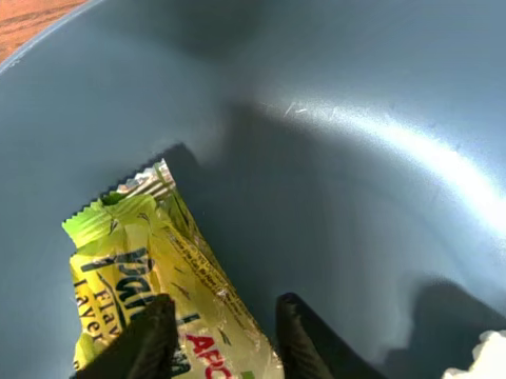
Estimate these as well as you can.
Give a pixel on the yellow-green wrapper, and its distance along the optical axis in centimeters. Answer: (163, 275), 9 centimetres
